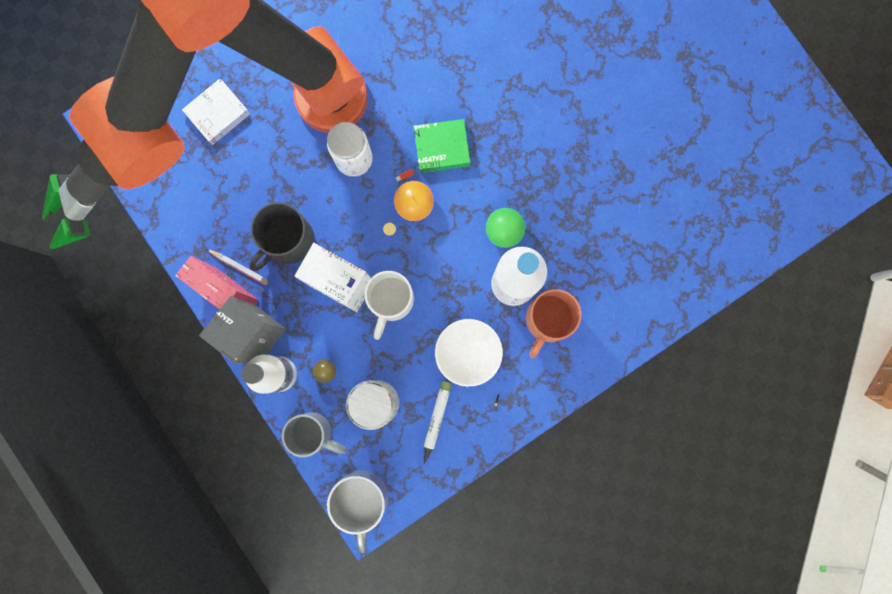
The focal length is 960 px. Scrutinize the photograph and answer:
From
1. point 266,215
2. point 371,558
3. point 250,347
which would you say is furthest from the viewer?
point 371,558

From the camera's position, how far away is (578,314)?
1552 millimetres

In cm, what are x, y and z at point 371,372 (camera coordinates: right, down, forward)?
(-12.7, 12.9, 162.6)

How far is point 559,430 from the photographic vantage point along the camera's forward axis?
223.3cm

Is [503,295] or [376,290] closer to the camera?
[503,295]

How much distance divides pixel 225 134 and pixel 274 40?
18.64 inches

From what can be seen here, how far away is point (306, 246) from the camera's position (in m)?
1.58

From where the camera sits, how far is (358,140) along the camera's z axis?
1.52m

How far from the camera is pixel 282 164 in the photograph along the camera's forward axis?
165.6 cm

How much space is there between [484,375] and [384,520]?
0.970 ft

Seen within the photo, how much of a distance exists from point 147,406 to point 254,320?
35.97 inches

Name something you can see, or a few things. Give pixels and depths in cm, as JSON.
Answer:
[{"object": "jar", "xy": [349, 148], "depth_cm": 151.9}]

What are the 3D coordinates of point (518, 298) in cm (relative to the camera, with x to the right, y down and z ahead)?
(11.3, 0.2, 148.4)

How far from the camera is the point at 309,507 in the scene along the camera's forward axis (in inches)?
87.38

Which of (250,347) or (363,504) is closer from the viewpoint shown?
(250,347)

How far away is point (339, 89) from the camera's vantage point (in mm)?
1483

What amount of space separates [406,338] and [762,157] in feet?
2.26

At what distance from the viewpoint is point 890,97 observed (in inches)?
90.46
